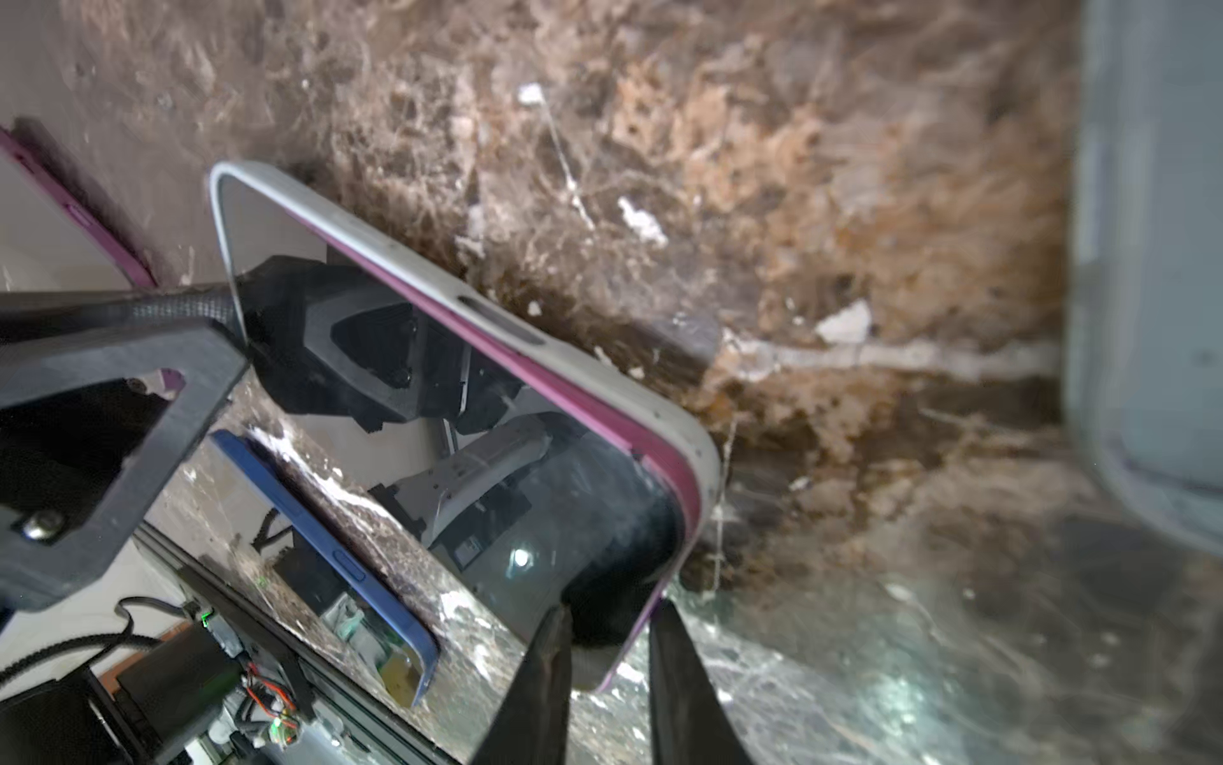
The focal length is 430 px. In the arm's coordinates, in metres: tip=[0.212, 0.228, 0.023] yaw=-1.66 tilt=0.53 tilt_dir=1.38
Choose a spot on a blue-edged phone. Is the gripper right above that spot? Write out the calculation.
Blue-edged phone: pixel (418, 641)
Going straight down, the gripper lands at: (607, 623)
Offset right in the image ≈ -0.093 m
Offset up in the image ≈ -0.076 m
Image right, in the arm's axes = (cos(yaw), sin(yaw)) = (cos(-1.66), sin(-1.66)) = (-0.089, -0.996)
Image up, in the arm's axes = (-sin(yaw), cos(yaw)) = (0.996, -0.089)
Move = offset right × image right + offset up × image up = -0.093 × (-0.089, -0.996) + (-0.076) × (0.996, -0.089) = (-0.067, 0.099) m
Goal = tip + move = (0.212, 0.228) + (-0.067, 0.099) = (0.145, 0.327) m
Length of the move = √((-0.067)² + 0.099²) = 0.120 m
Lined up (within 0.02 m)? 0.120 ≥ 0.02, so no
